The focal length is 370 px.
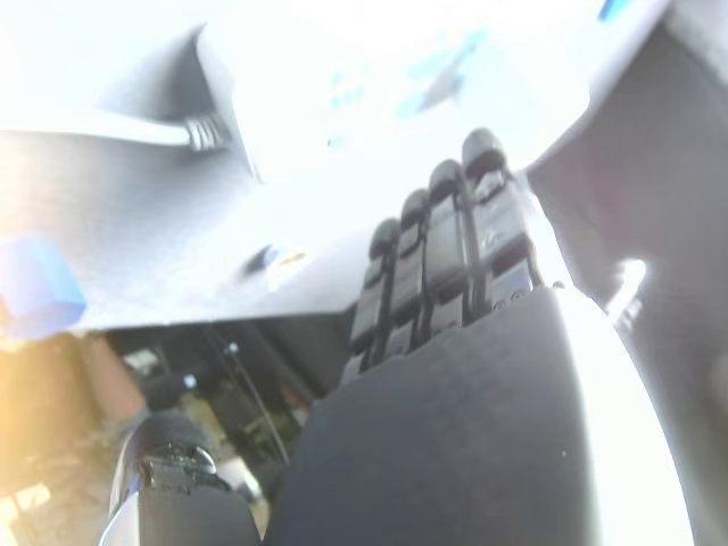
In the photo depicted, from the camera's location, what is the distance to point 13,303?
0.530 feet

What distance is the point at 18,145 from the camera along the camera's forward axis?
0.141m

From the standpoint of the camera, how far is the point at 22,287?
16.6 cm

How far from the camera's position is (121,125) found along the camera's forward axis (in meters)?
0.148

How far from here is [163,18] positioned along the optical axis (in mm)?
134

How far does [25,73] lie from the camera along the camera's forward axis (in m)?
0.120

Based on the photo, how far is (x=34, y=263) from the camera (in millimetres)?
173

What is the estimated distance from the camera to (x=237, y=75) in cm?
13.9
